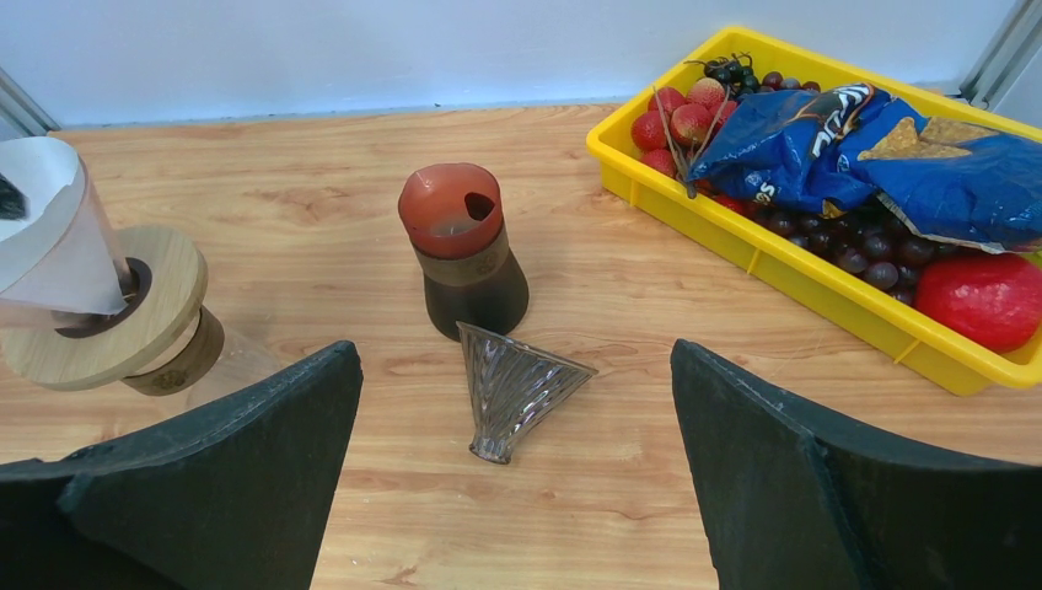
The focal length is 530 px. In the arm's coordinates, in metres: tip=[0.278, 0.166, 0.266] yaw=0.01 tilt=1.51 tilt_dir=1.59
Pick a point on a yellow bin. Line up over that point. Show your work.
Yellow bin: pixel (939, 353)
Going straight down, the gripper lands at: (553, 540)
Offset right in the image ≈ 0.271 m
Offset up in the image ≈ 0.104 m
Image right, in the arm's axes = (cos(yaw), sin(yaw)) = (cos(0.01), sin(0.01)) = (1.000, 0.010)
Image up, in the arm's axes = (-sin(yaw), cos(yaw)) = (-0.010, 1.000)
Move = offset right · image right + offset up · image up = 0.271 · (1.000, 0.010) + 0.104 · (-0.010, 1.000) = (0.270, 0.107) m
New position = tip + move = (0.278, 0.166) + (0.270, 0.107) = (0.548, 0.273) m
Length of the move = √(0.270² + 0.107²) = 0.290 m
Lined up before the move (within 0.02 m)? 0.290 ≥ 0.02, so no
